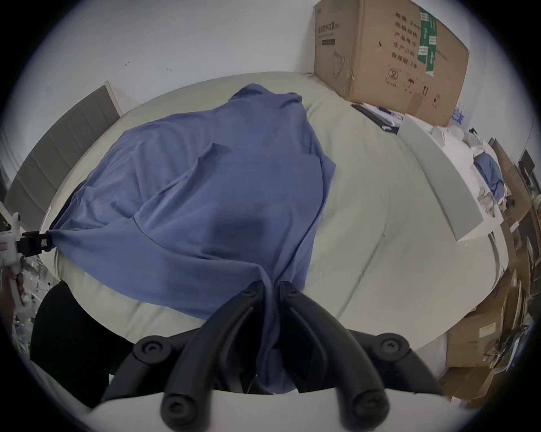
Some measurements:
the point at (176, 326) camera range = 0.112 m
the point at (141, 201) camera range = 0.172 m
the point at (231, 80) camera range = 0.601 m
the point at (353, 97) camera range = 0.377 m
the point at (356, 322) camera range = 0.108 m
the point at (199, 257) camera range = 0.136 m
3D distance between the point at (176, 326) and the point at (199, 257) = 0.075 m
